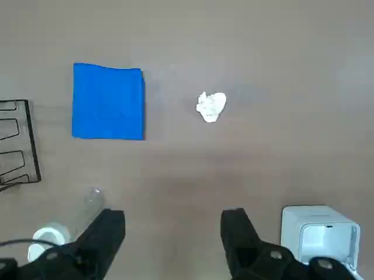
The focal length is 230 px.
the spot at (365, 170) distance to camera:
0.648 meters
depth reading for the folded blue cloth located at (108, 102):
0.588 meters
farther item, the used tissue located at (210, 107) vs the white cap located at (52, 234):
the used tissue
direct distance the stainless steel trash bin located at (318, 233)–the folded blue cloth located at (108, 102):
0.705 meters
lens-to-stainless steel trash bin located at (318, 233) distance:
0.660 meters
closest to lens, the spot at (355, 231) or the spot at (162, 261):
the spot at (355, 231)
depth reading for the spot at (185, 79):
0.601 meters
